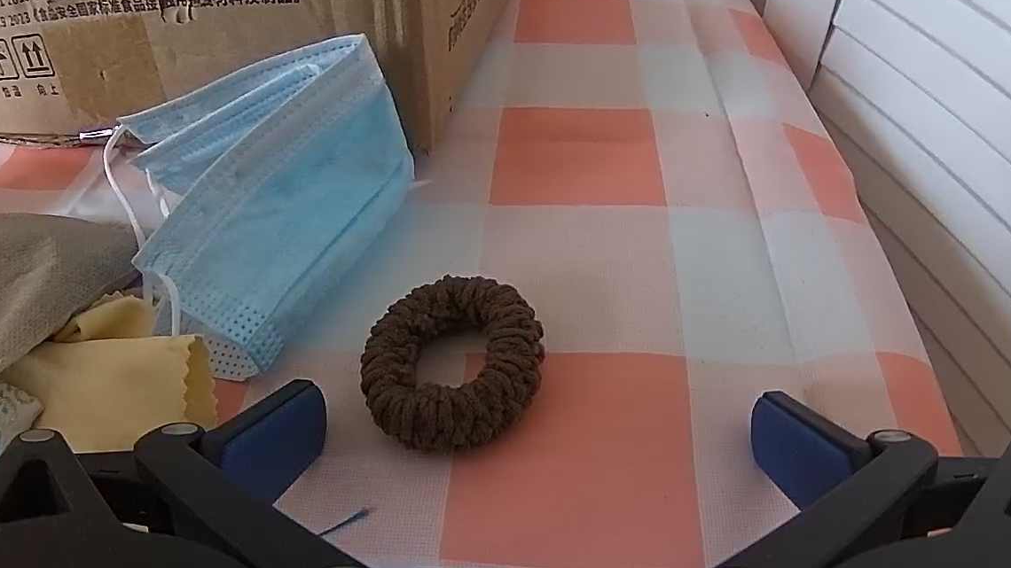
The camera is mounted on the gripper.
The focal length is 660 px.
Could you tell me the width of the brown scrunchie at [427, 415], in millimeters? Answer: Approximately 41 mm.
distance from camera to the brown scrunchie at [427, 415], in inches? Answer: Roughly 5.4 in.
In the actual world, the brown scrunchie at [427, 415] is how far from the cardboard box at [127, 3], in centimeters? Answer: They're about 16.7 cm apart.
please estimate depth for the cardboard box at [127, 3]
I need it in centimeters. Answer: Looks like 17.8 cm.
